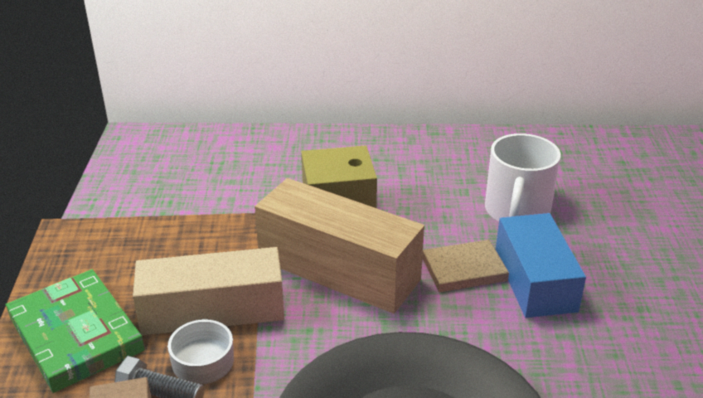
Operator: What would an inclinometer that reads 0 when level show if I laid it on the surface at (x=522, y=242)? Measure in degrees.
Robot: 0
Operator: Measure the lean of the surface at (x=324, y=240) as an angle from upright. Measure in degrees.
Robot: 0
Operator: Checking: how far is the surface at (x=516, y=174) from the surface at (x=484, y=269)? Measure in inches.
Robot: 4.5
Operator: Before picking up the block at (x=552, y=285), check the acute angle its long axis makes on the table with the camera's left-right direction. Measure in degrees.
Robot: 82
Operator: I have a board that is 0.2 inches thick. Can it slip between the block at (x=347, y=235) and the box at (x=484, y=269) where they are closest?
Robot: yes
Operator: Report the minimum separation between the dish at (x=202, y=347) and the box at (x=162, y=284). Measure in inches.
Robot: 0.5
